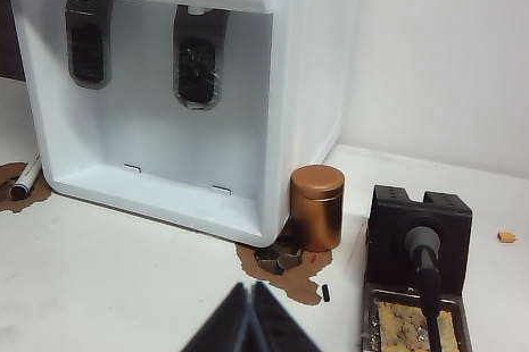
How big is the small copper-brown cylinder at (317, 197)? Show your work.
Physical size ≈ 7.6 cm
Edge pixels: (317, 165), (317, 250)
Size in the image = 250 − 165 = 85 px
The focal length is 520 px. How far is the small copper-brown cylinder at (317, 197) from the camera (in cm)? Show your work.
Depth = focal length × physical size / size in the image = 520 × 7.6 / 85 = 46.5 cm
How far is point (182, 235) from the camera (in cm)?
47.6
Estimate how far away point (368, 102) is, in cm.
61.9
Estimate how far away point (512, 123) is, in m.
0.57
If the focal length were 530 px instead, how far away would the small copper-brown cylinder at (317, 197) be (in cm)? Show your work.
Depth = focal length × physical size / size in the image = 530 × 7.6 / 85 = 47.4 cm
